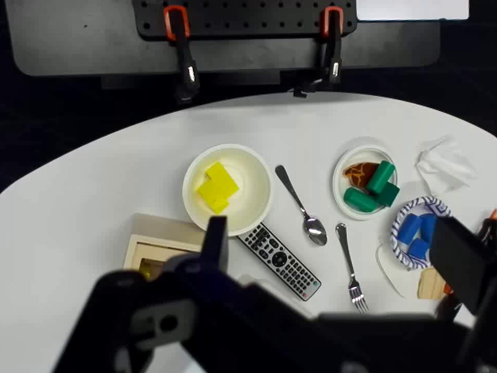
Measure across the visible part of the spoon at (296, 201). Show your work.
Actual size ≈ 17.9 cm
Opposite edges: (275, 167), (324, 244)
Size in the image = √((324 - 275)² + (244 - 167)²) = 91 px
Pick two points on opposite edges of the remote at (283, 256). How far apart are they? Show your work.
Actual size ≈ 4.9 cm
Opposite edges: (271, 269), (290, 250)
Size in the image = √((290 - 271)² + (269 - 250)²) = 27 px
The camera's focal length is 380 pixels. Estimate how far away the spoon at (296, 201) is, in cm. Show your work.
Depth = focal length × actual size / size in the image = 380 × 17.9 / 91 = 74.7 cm
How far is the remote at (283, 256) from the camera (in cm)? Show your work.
Depth = focal length × actual size / size in the image = 380 × 4.9 / 27 = 69.0 cm
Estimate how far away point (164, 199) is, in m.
0.66
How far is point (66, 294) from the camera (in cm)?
63.5
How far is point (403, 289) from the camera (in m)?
0.82
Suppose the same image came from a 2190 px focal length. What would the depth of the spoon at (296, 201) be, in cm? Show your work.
Depth = focal length × actual size / size in the image = 2190 × 17.9 / 91 = 430.8 cm
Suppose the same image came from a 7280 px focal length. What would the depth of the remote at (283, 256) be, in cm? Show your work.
Depth = focal length × actual size / size in the image = 7280 × 4.9 / 27 = 1321.2 cm
